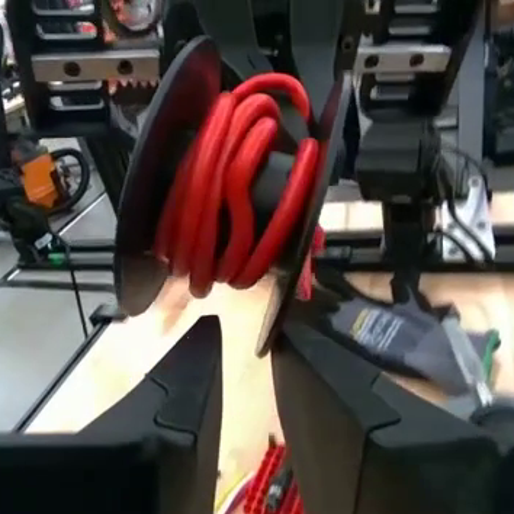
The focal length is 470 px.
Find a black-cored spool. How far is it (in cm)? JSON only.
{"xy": [190, 82], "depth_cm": 10.0}
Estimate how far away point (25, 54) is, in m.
0.174
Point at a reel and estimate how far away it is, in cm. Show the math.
Location: (267, 215)
Edge pixels: (130, 166), (318, 214)
Size in the image = √((318 - 130)² + (214 - 166)²) = 194 px
Physical size ≈ 3.9 cm
Distance from the camera = focal length · physical size / size in the image = 470 · 3.9 / 194 = 9.4 cm
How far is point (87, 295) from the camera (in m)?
2.299
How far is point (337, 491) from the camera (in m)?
0.066
